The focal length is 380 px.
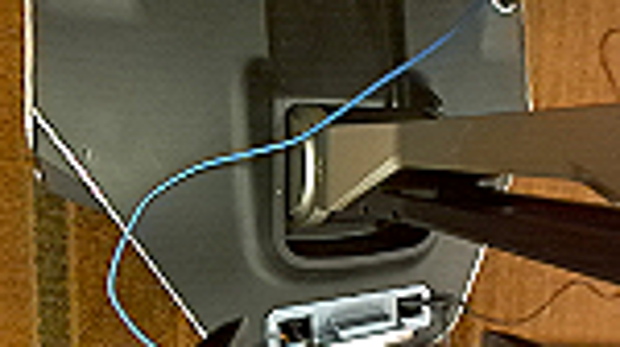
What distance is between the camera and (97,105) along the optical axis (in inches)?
14.21

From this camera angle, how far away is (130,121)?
0.371 m

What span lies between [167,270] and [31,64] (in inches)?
9.09

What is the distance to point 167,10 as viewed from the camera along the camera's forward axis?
1.257 ft

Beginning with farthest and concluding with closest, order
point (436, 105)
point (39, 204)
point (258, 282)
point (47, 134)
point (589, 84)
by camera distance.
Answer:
point (589, 84) → point (39, 204) → point (436, 105) → point (258, 282) → point (47, 134)

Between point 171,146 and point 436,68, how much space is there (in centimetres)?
35.3

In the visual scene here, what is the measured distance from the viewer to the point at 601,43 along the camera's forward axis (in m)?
1.104

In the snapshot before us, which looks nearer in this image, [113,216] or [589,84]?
[113,216]

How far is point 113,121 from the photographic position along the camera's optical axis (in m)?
0.366

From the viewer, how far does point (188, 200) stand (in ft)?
1.268

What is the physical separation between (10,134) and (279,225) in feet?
1.590

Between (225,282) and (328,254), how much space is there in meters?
0.116

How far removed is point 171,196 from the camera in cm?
38.1

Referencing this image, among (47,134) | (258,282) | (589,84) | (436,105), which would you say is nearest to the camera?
(47,134)

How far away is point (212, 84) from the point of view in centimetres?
39.7

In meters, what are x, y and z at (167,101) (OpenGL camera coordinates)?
(-0.147, 0.074, -0.383)

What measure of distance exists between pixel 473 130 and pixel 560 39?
1.086 m

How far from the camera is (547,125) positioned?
161 millimetres

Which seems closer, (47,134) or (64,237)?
(47,134)

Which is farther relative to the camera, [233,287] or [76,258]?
[76,258]

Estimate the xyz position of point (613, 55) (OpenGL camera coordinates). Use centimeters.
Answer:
(89.8, 34.9, -113.1)

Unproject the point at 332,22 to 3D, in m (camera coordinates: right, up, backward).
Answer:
(0.029, 0.193, -0.483)

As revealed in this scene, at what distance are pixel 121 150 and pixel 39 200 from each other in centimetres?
34.1
